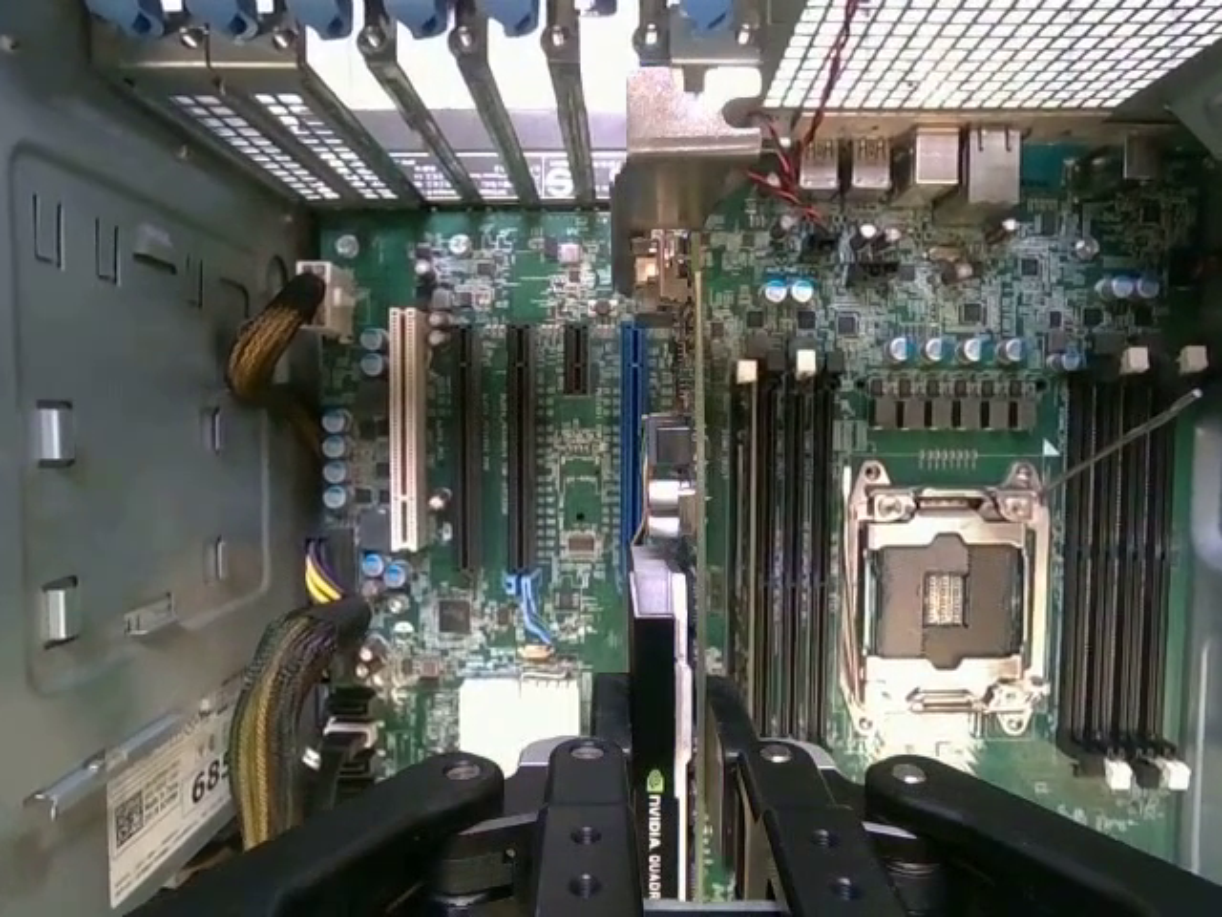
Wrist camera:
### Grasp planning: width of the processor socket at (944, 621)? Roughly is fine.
8 cm

